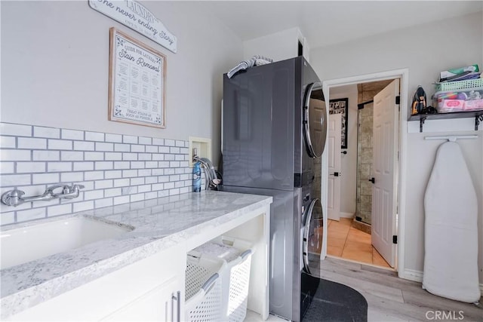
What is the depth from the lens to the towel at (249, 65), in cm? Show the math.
Opposite edges: (226, 75), (270, 58)
Physical span across the view ≈ 35.5 cm
Apparent span = √((270 − 226)² + (75 − 58)²) = 47 px
Focal length ≈ 220 px
Depth = focal length × physical span / apparent span = 220 × 35.5 / 47 = 166.2 cm
